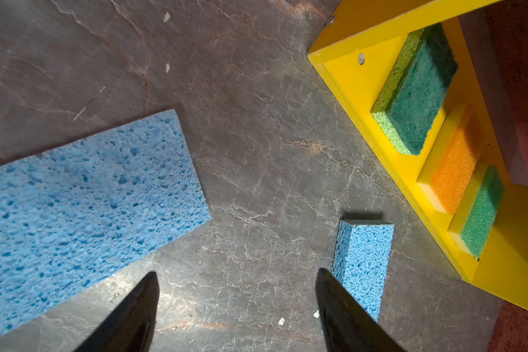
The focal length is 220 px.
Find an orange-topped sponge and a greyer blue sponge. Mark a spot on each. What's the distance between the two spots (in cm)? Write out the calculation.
Orange-topped sponge: at (442, 180), depth ≈ 25.8 cm
Greyer blue sponge: at (42, 223), depth ≈ 11.2 cm
Offset across the image ≈ 34.7 cm
Depth offset = 25.8 - 11.2 = 14.6 cm
Straight-line distance = sqrt(offset across the image^2 + depth offset^2) = sqrt(34.7^2 + 14.6^2) = 37.6 cm
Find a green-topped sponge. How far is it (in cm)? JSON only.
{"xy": [411, 98], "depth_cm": 21.0}
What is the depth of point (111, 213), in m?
0.125
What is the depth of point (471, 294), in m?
0.423
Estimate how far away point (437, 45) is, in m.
0.221
